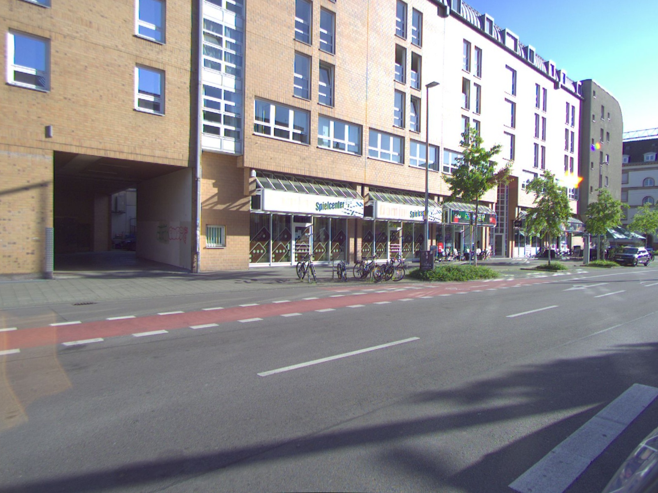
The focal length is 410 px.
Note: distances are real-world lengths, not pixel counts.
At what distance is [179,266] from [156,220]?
3827mm

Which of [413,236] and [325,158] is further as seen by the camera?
[413,236]

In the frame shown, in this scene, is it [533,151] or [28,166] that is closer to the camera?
[28,166]

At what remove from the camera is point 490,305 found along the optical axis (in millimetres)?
10110

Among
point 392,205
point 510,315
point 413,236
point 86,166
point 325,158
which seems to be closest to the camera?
point 510,315

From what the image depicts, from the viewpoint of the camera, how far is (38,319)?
25.9 ft

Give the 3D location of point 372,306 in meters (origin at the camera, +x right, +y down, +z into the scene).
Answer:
(1.07, 1.39, 9.91)

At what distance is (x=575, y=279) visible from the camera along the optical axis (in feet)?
60.7

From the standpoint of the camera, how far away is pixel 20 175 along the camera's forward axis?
13.4 metres

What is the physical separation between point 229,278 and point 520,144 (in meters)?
31.4

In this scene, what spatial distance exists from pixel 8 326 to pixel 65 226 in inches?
854

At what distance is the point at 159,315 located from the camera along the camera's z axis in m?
8.51

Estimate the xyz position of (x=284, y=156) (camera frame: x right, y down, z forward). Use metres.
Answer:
(-2.19, -4.31, 20.18)

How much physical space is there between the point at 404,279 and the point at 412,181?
1108 cm

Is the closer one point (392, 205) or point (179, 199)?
point (179, 199)

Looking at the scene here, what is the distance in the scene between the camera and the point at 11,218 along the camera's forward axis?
13.3 meters

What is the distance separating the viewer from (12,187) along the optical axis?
1325 cm

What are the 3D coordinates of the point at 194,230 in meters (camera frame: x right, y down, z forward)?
(-5.70, -0.65, 17.30)

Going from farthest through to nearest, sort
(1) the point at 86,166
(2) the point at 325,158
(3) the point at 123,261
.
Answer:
(2) the point at 325,158, (3) the point at 123,261, (1) the point at 86,166

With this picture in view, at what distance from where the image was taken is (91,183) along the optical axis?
24212mm

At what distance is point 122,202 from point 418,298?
104ft

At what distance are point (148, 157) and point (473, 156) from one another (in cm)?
1509

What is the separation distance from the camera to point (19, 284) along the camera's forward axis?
11997 millimetres
